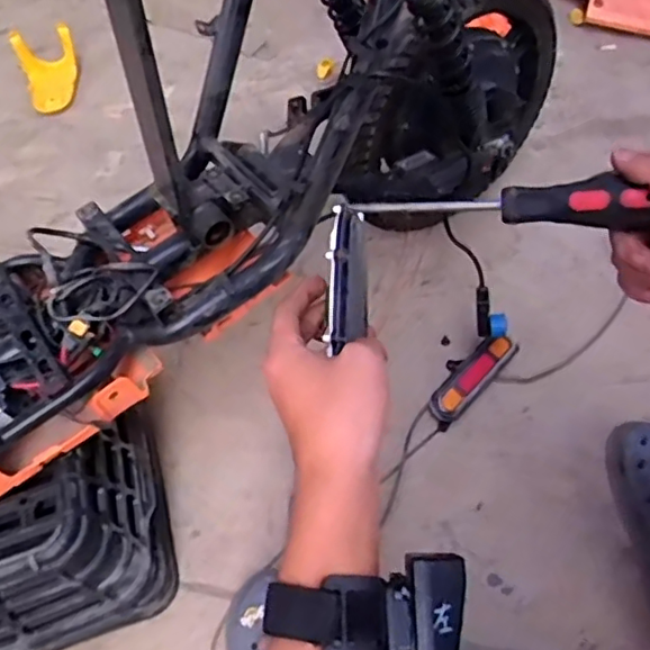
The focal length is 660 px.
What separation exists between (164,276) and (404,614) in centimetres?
50.8

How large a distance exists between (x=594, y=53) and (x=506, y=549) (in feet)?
3.537

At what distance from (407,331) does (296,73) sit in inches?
25.90

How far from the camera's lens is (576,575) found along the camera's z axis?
78.8 cm

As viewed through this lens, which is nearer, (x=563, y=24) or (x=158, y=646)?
(x=158, y=646)

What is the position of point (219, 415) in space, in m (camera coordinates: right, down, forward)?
(-0.152, 0.130, 0.974)

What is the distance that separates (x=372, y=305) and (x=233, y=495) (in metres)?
0.329

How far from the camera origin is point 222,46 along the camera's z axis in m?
0.740

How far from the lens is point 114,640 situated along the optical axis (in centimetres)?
81.2

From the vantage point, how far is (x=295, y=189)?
664mm

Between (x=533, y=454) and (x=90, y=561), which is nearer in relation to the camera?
(x=90, y=561)

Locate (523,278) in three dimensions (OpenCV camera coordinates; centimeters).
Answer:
(29.2, -6.9, 95.0)

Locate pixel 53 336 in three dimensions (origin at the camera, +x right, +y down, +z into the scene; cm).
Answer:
(-28.1, 1.1, 69.3)

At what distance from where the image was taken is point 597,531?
2.674 ft

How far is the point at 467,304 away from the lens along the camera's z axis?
3.347 ft

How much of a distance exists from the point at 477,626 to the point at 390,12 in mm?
682

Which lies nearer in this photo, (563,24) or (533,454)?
(533,454)

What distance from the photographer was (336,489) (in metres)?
0.331

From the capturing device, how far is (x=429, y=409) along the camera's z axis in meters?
0.898

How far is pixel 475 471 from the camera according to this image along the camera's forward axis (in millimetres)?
870

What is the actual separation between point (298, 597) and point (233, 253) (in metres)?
0.565

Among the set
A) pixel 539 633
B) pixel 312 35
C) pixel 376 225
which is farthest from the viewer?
pixel 312 35

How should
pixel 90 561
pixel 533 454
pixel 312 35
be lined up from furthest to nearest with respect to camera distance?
pixel 312 35 > pixel 533 454 > pixel 90 561
